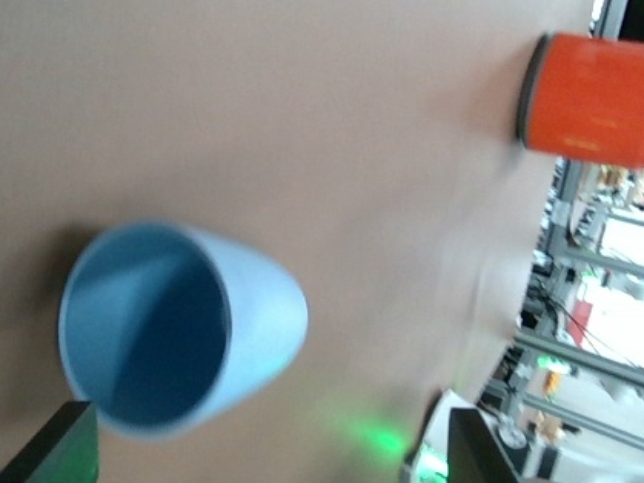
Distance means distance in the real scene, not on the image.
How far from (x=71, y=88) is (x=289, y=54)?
0.142m

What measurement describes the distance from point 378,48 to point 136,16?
22.7cm

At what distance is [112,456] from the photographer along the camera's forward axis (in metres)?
0.289

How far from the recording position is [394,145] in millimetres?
489

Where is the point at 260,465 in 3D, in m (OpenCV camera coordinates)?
(-0.045, 0.162, 0.438)

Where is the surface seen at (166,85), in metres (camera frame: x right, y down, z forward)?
(-0.066, -0.066, 0.249)

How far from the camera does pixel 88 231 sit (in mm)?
236

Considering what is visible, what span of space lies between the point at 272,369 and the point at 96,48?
16.5 cm

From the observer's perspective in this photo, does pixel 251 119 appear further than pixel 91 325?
Yes

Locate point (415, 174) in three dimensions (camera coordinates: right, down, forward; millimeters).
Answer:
(87, -63, 554)

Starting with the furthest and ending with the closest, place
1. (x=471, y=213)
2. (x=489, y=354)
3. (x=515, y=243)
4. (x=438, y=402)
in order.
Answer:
(x=489, y=354) > (x=515, y=243) > (x=438, y=402) > (x=471, y=213)

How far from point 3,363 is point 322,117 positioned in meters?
0.230

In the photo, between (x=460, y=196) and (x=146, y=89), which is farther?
(x=460, y=196)

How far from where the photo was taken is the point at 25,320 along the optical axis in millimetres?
222

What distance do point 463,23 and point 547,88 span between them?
1.117ft

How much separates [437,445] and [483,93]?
1.659ft

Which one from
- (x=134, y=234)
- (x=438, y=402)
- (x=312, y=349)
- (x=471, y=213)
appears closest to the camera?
(x=134, y=234)

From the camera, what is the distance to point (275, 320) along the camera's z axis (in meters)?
0.278

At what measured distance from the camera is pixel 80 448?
0.141m

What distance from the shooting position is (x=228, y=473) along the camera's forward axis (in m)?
0.399

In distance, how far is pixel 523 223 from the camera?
1.206 m

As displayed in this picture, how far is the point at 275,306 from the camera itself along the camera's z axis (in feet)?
0.920

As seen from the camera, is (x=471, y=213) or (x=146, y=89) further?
(x=471, y=213)
